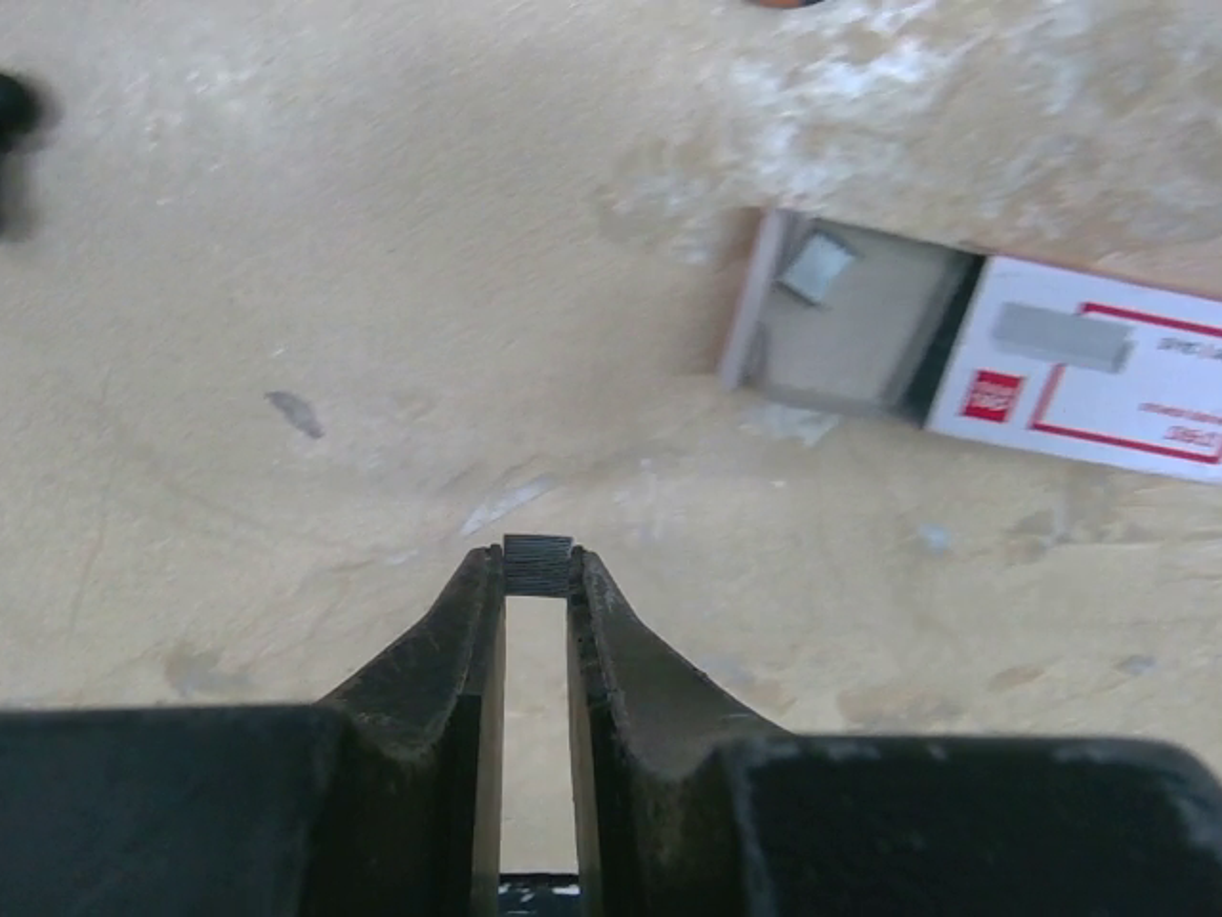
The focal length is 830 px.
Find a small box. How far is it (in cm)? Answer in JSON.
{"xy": [1016, 352], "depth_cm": 16.3}
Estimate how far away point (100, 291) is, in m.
0.174
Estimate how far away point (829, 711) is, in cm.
21.6
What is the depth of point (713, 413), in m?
0.184
